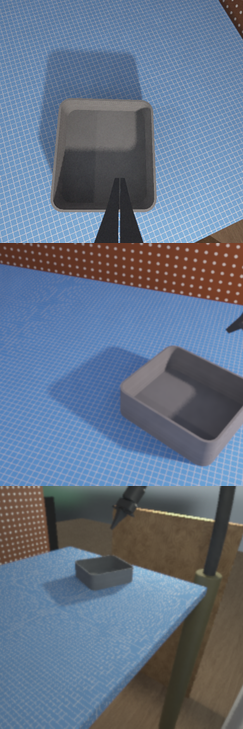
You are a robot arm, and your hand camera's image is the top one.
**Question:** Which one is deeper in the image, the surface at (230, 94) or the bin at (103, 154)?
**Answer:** The surface at (230, 94)

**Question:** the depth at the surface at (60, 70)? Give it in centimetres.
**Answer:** About 33.1 cm

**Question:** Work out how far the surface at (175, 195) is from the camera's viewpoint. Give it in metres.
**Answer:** About 0.294 m

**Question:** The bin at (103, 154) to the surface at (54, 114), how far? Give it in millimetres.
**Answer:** About 110 mm

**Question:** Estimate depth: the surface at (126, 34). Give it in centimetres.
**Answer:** About 36.1 cm

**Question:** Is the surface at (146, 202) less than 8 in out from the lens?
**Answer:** No

